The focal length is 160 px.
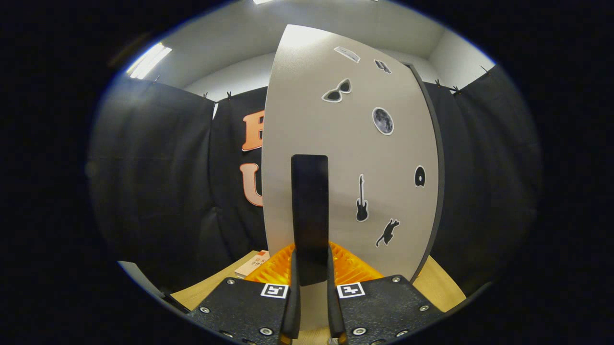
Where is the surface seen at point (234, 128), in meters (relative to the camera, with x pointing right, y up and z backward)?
(-0.544, 0.411, -0.965)

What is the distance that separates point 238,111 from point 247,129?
23.0cm

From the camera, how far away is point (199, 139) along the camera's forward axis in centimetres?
90.6

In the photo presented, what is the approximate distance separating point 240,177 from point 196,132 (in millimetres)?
549

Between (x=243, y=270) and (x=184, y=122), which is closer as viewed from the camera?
(x=243, y=270)

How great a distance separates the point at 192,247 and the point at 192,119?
104.5 cm

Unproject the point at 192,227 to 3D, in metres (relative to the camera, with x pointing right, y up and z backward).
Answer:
(-0.779, -0.367, -0.755)

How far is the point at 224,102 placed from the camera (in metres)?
1.025

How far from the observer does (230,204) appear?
3.034ft

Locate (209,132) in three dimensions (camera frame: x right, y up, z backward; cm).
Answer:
(-79.4, 40.9, -98.5)

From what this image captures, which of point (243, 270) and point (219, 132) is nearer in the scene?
point (243, 270)

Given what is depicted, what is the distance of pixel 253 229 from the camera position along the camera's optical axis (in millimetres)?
894

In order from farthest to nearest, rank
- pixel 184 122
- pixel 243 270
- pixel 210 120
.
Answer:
pixel 210 120
pixel 184 122
pixel 243 270

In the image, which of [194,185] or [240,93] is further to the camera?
[240,93]

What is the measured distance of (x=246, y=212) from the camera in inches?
35.62

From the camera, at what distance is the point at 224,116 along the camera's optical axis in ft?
3.280

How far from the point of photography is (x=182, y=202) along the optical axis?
2.417 feet

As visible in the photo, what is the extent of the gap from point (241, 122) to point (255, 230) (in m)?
0.835

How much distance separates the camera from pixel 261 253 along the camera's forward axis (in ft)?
2.111

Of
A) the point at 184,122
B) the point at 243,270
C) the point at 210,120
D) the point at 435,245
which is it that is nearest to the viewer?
the point at 243,270

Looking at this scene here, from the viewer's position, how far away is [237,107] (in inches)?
38.89

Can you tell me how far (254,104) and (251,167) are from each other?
533 millimetres

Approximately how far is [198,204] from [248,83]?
115.2 cm
